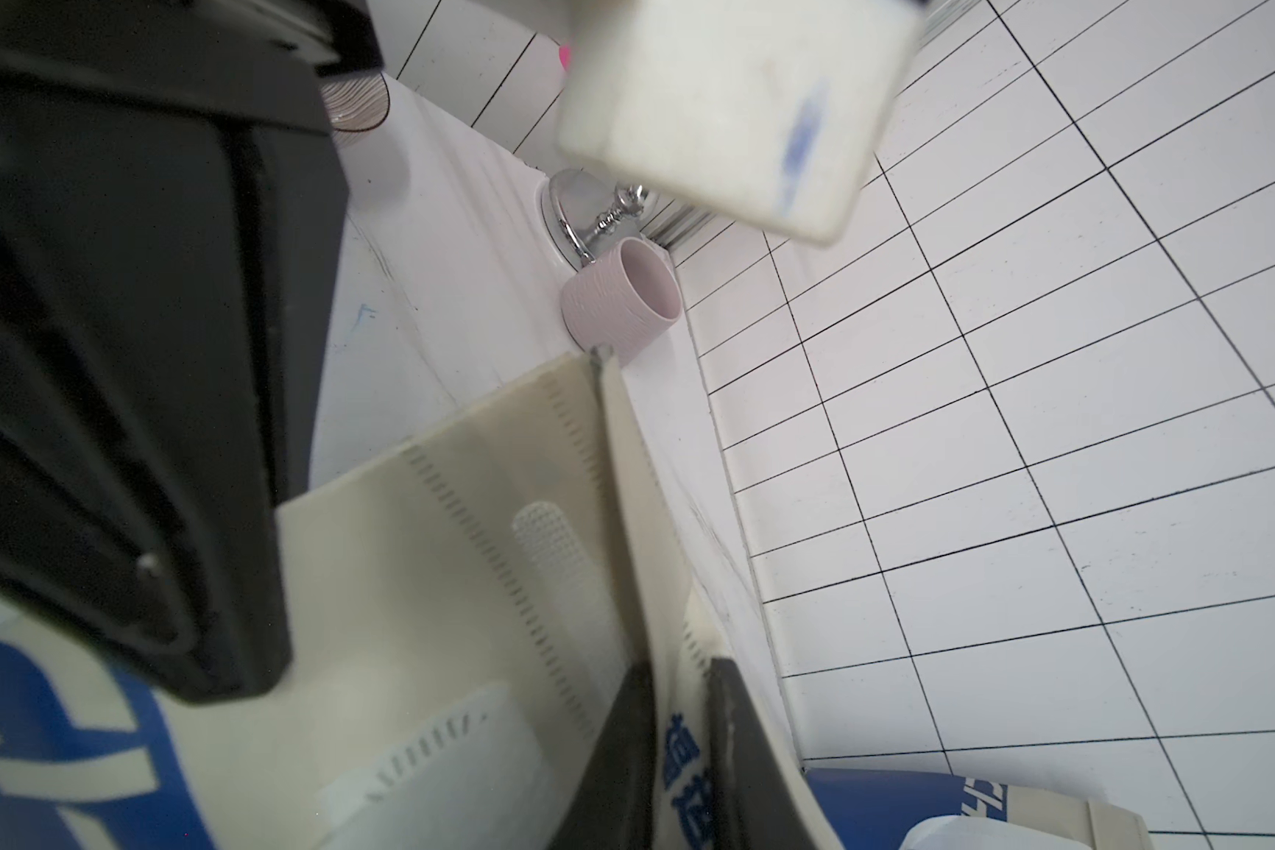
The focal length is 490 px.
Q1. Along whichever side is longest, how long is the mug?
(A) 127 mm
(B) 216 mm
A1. (A) 127 mm

